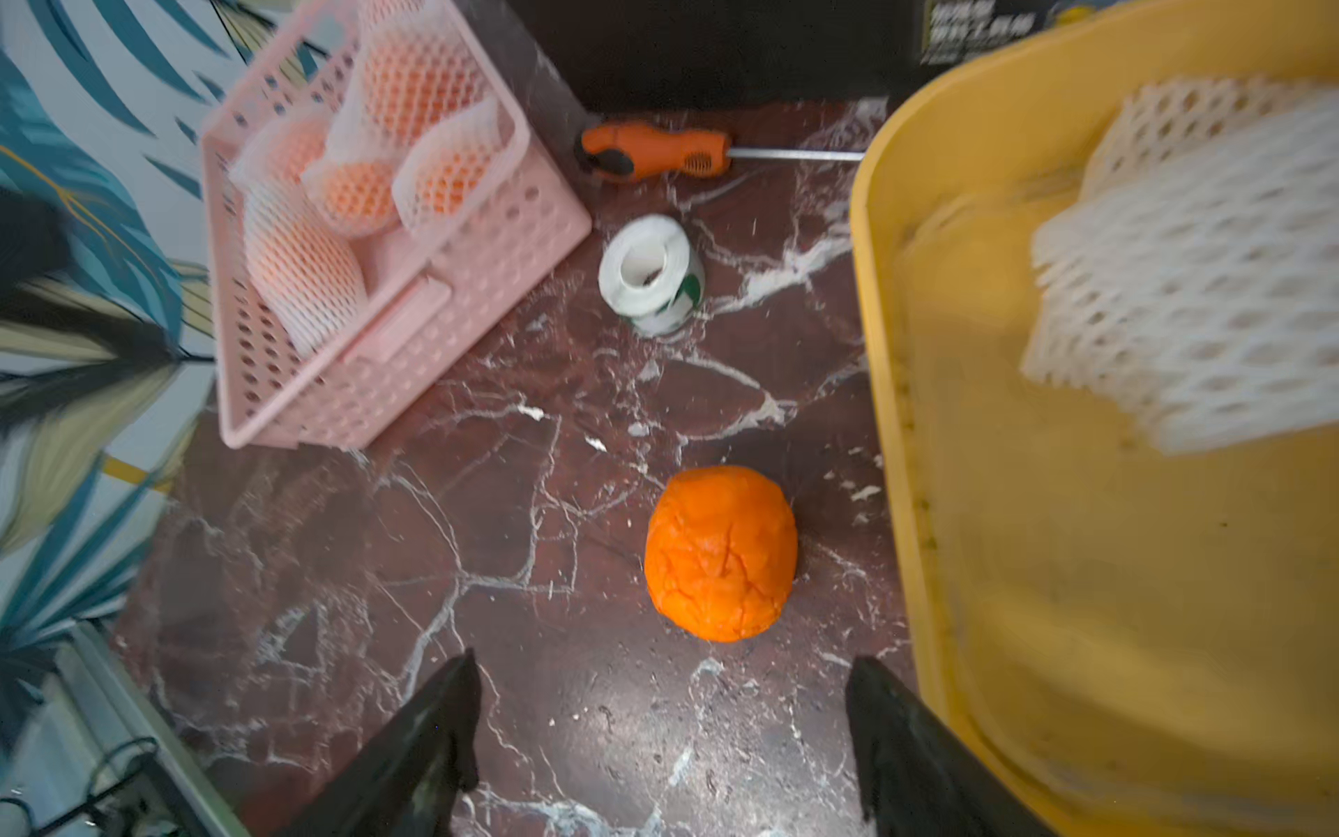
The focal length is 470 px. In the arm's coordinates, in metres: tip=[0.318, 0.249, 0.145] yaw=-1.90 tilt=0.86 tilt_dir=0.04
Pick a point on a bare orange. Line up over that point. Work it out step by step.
Bare orange: at (722, 551)
Spot straight below the gripper: (756, 635)
Gap right in the picture: about -0.006 m
Gap up in the picture: about 0.027 m
Picture right, in the arm's axes = (cos(yaw), sin(yaw)) = (cos(-1.90), sin(-1.90)) = (-0.323, -0.946)
Picture up, in the arm's axes = (-sin(yaw), cos(yaw)) = (0.946, -0.323)
Move = gap right * picture right + gap up * picture up = -0.006 * (-0.323, -0.946) + 0.027 * (0.946, -0.323) = (0.027, -0.003) m
Target = tip + move = (0.318, 0.249) + (0.027, -0.003) = (0.345, 0.246) m
Distance to move = sqrt(0.027^2 + (-0.003)^2) = 0.027 m
Lined up before moving (within 0.02 m)? 0.027 >= 0.02, so no
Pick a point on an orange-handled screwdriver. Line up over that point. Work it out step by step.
Orange-handled screwdriver: at (656, 152)
Spot straight below the gripper: (756, 635)
Gap right in the picture: about -0.046 m
Gap up in the picture: about 0.239 m
Picture right, in the arm's axes = (cos(yaw), sin(yaw)) = (cos(-1.90), sin(-1.90)) = (-0.323, -0.946)
Picture up, in the arm's axes = (-sin(yaw), cos(yaw)) = (0.946, -0.323)
Move = gap right * picture right + gap up * picture up = -0.046 * (-0.323, -0.946) + 0.239 * (0.946, -0.323) = (0.241, -0.034) m
Target = tip + move = (0.318, 0.249) + (0.241, -0.034) = (0.559, 0.215) m
Distance to move = sqrt(0.241^2 + (-0.034)^2) = 0.243 m
Lined up before moving (within 0.02 m)? 0.243 >= 0.02, so no
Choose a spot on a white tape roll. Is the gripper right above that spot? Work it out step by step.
White tape roll: at (649, 273)
Spot straight below the gripper: (756, 635)
Gap right in the picture: about -0.050 m
Gap up in the picture: about 0.166 m
Picture right, in the arm's axes = (cos(yaw), sin(yaw)) = (cos(-1.90), sin(-1.90)) = (-0.323, -0.946)
Picture up, in the arm's axes = (-sin(yaw), cos(yaw)) = (0.946, -0.323)
Move = gap right * picture right + gap up * picture up = -0.050 * (-0.323, -0.946) + 0.166 * (0.946, -0.323) = (0.173, -0.006) m
Target = tip + move = (0.318, 0.249) + (0.173, -0.006) = (0.491, 0.243) m
Distance to move = sqrt(0.173^2 + (-0.006)^2) = 0.173 m
Lined up (within 0.02 m)? 0.173 >= 0.02, so no
